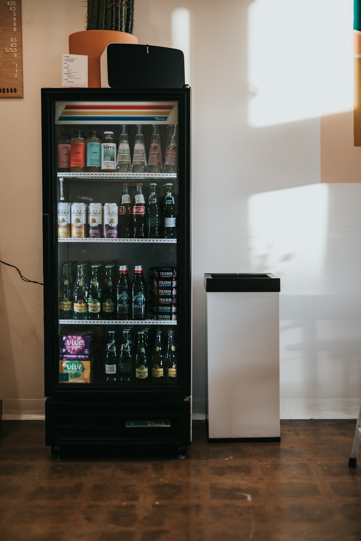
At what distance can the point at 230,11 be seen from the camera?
10.4ft

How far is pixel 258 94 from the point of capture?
127 inches

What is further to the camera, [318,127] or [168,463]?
[318,127]

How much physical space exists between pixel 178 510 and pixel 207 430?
939mm

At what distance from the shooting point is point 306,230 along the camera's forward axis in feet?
10.8

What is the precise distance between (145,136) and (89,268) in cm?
91

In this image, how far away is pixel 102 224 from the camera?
2.87m

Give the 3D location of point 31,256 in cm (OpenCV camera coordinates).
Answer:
(-105, -10, 330)

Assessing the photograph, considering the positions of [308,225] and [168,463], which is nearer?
[168,463]

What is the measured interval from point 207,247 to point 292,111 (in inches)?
43.7

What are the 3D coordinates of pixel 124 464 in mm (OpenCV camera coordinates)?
(-317, 1089, 2613)

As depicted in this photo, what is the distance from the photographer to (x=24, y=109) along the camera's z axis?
10.5 ft

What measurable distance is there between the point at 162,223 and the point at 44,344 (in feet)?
3.35

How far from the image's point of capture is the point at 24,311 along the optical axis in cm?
334

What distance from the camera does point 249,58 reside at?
3.20 meters

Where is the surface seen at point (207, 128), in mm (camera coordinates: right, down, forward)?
(184, -985, 3230)

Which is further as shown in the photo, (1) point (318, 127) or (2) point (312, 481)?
(1) point (318, 127)

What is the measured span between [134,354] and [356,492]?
1.43m

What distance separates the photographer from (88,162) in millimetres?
2814

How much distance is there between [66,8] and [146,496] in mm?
3079

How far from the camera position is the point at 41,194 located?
327 centimetres
